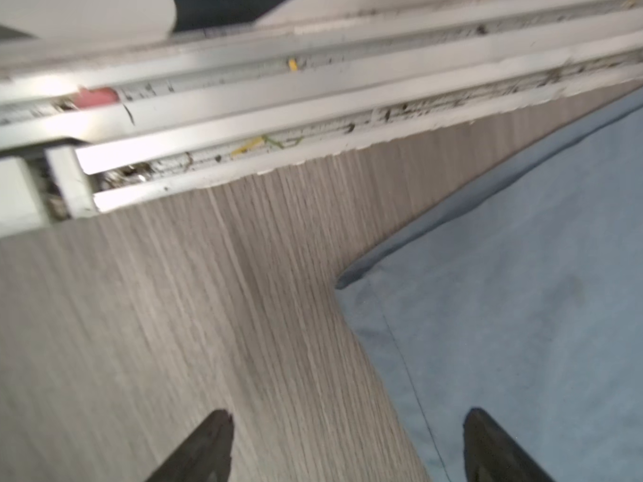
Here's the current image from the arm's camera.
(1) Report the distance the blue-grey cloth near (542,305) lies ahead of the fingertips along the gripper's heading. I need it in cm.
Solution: approx. 8.1cm
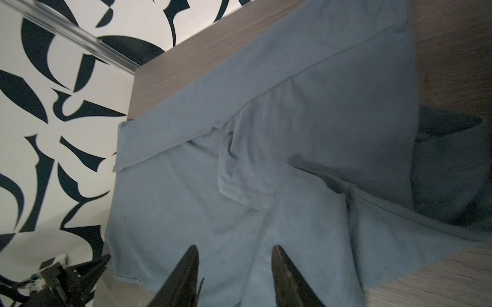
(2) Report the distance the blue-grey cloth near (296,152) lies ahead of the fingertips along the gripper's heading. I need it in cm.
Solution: approx. 12.5cm
